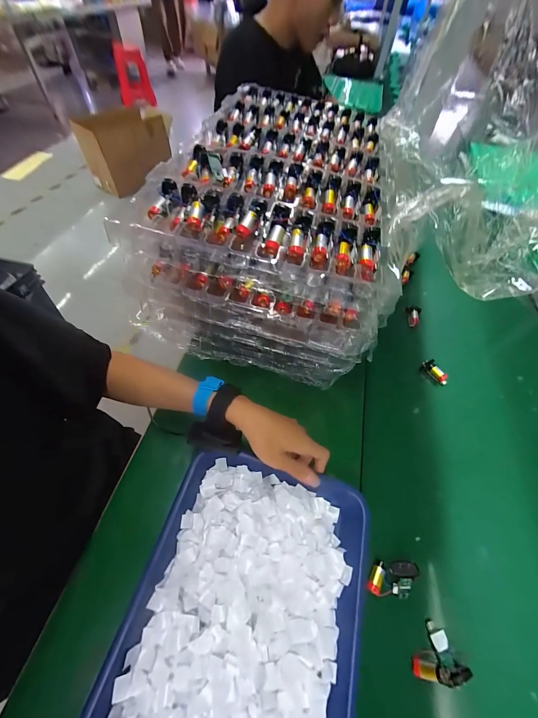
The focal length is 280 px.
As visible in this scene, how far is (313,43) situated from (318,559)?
144.5 cm

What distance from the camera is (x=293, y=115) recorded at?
51.0 cm

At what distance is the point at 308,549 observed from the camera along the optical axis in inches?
14.18

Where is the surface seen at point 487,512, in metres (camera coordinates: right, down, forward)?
(0.475, 0.334, 0.612)

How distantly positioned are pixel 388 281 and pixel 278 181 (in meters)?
0.210

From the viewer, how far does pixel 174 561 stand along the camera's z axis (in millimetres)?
339

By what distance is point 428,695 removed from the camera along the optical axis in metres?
0.449

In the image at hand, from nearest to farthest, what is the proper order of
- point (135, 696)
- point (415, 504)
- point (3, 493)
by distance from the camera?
point (135, 696) → point (3, 493) → point (415, 504)

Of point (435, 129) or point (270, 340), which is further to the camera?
point (435, 129)

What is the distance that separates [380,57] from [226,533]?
9.373ft

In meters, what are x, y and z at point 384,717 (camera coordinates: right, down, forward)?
(0.182, 0.568, 0.444)

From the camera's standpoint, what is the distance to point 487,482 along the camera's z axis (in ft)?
2.065

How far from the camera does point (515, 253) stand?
1.061ft

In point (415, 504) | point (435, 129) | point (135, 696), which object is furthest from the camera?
point (415, 504)

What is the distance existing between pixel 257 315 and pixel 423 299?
0.535 metres

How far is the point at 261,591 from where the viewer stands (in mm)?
333

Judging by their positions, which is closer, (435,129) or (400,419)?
(435,129)

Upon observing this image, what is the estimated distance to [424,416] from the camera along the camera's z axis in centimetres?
70.0

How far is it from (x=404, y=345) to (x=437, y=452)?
27.0 cm

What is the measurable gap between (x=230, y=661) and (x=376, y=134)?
78.2cm

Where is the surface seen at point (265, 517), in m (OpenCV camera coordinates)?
(-0.005, 0.212, 0.375)

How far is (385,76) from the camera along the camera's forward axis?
78.99 inches

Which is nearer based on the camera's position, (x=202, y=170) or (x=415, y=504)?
(x=202, y=170)
